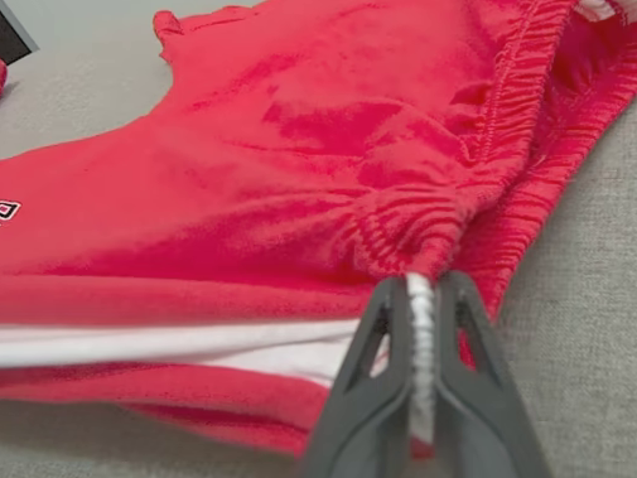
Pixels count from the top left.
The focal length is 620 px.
Q1. Depth to point (290, 209), please. Report lengths in mm.
A1. 182mm.

Q2. Which of the two, point (536, 28) or point (222, 399), is further from the camera?
A2. Point (536, 28).

Q3. Depth estimate for point (208, 268), please. Report lengths in mm.
A3. 195mm.

Q4. What's the distance to point (476, 249) from the camera position in mm?
A4. 161mm.

Q5. I want to know how far point (288, 428) is from the camera. Report lengths in mm.
A5. 151mm.

Q6. what is distance between point (250, 366) and point (476, 249)
Report lengths in mm.
A6. 65mm.

